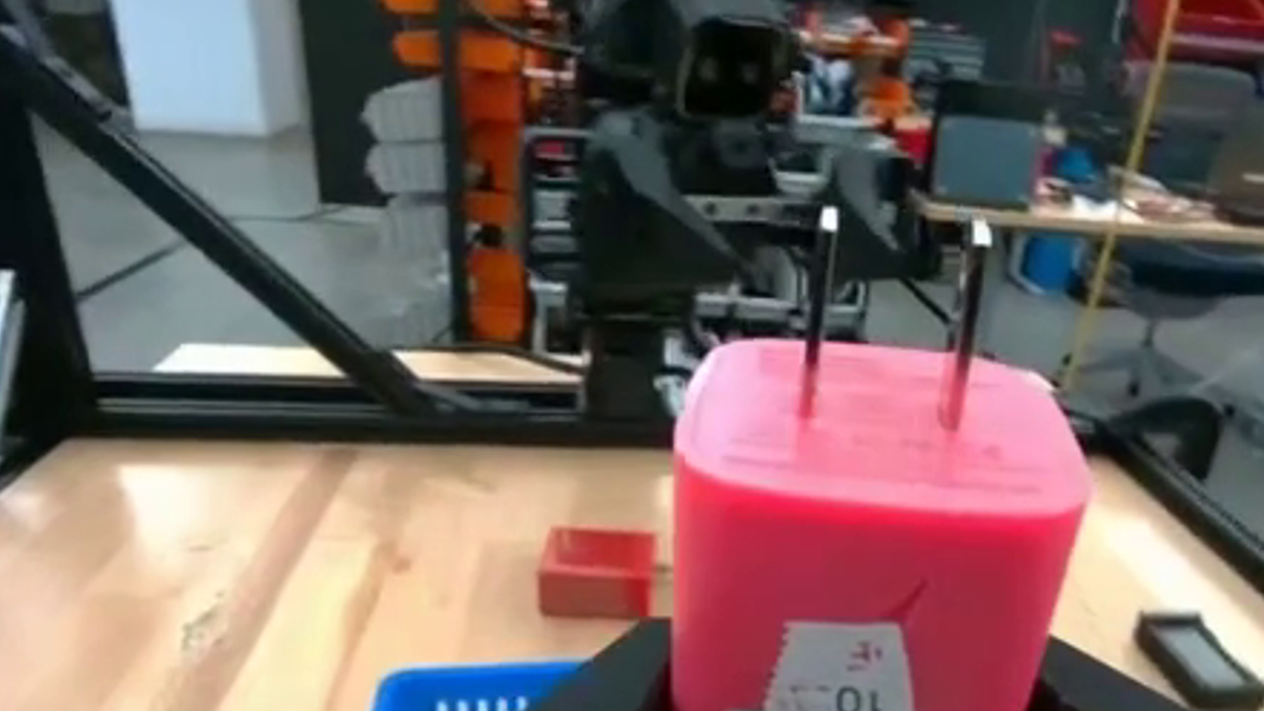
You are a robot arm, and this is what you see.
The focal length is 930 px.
- Suppose the red charger at (881,508) leans over sideways onto the red block at (594,560). Which side of the red charger at (881,508) should be propped, left or right, camera's view?
A: right
B: left
- B: left
- If the red block at (594,560) were turned to face the red charger at (881,508), would it be facing to the left or right in the photo?
A: right
B: left
- A: right
